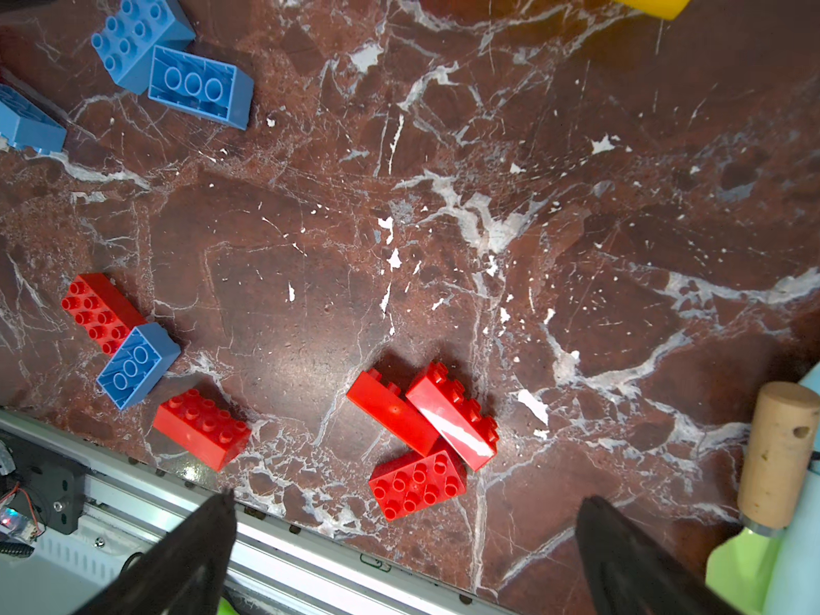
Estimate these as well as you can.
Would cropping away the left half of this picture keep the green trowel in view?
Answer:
yes
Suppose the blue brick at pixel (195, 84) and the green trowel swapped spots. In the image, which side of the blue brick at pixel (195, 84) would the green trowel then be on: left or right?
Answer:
left
